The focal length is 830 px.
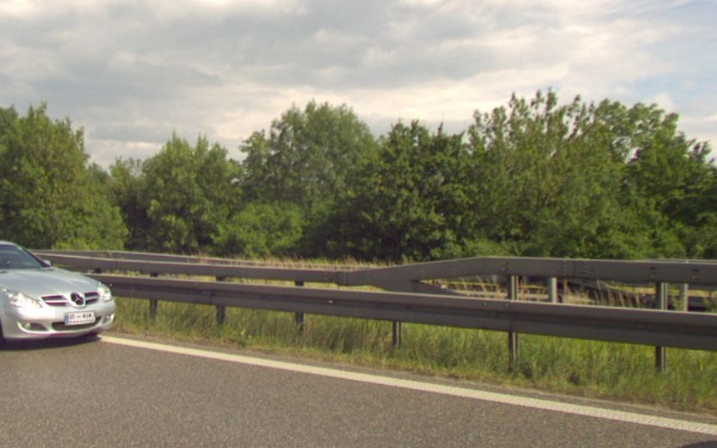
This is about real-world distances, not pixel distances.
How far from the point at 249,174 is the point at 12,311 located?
46439 mm

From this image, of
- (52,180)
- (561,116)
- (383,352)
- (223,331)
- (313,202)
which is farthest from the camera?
(52,180)

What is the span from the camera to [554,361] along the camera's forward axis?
8.74m

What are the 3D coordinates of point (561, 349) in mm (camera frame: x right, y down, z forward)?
(1943, 1199, 8859)

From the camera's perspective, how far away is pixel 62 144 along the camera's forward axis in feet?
183

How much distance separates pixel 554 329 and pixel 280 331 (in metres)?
3.46

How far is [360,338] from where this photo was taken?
392 inches

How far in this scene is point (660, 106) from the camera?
47.5 meters

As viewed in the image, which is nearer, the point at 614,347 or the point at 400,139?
the point at 614,347

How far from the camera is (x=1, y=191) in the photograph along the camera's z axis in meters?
61.2

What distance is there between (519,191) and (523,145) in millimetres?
8888

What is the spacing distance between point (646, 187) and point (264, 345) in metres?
30.4

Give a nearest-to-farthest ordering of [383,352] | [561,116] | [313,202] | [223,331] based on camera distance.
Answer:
[383,352] → [223,331] → [561,116] → [313,202]

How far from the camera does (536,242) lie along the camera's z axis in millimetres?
36590

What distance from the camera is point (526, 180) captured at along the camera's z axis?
128 feet

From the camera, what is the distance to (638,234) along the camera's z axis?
3485 centimetres

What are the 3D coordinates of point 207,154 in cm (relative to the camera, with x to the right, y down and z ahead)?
(-871, -396, 4757)

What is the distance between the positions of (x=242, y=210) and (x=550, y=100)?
18330mm

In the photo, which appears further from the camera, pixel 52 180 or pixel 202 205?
pixel 52 180

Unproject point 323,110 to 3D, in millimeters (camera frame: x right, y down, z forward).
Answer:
(-1930, -6111, 46433)

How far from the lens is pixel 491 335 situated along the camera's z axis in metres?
9.65

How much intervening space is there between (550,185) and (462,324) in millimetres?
29620
